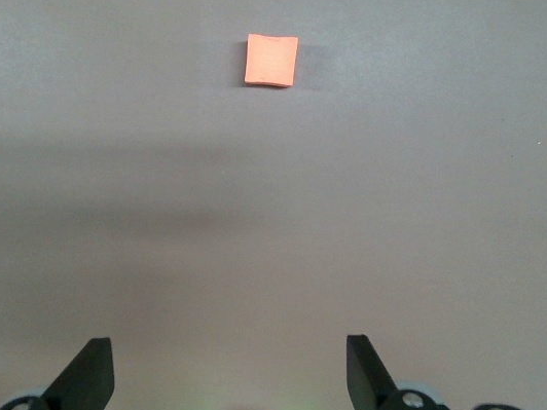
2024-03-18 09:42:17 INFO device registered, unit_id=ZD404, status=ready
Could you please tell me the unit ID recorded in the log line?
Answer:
The unit ID is ZD404
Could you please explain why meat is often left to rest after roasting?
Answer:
Resting lets the juices settle back through the meat so that it stays moist when sliced.
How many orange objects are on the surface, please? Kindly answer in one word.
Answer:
One
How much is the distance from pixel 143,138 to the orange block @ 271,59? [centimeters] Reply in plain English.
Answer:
The actual distance between pixel 143,138 and the orange block @ 271,59 is close to 22.2 centimeters.
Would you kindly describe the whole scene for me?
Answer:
A small orange block rests on a plain, smooth greyish surface near the top of the view. Two dark gripper fingers reach in from the bottom corners, and the space between them is empty. Soft shadows and a faint warm glow fall across the surface.
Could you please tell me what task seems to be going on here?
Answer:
Possibly reaching for a small object
